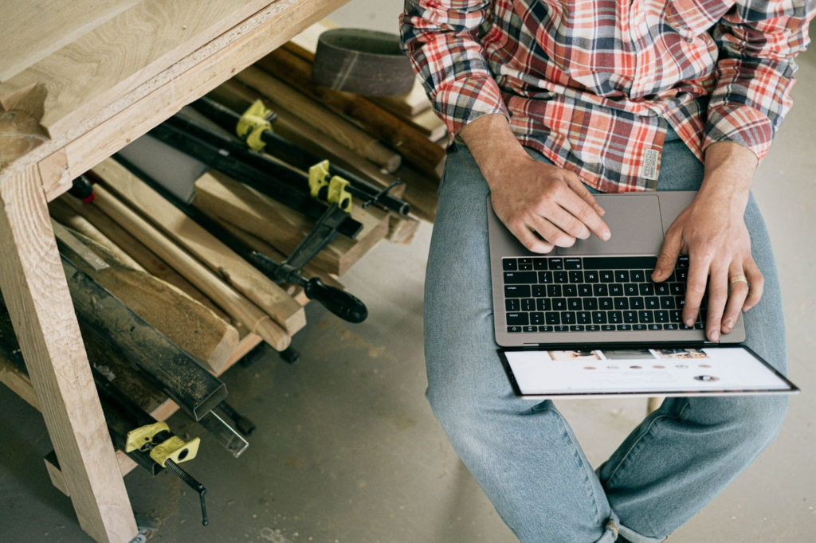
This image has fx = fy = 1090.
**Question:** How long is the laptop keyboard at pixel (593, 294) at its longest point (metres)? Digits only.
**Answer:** 0.25

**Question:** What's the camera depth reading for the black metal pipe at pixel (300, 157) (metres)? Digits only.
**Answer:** 1.79

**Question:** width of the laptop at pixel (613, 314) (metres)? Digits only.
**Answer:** 0.27

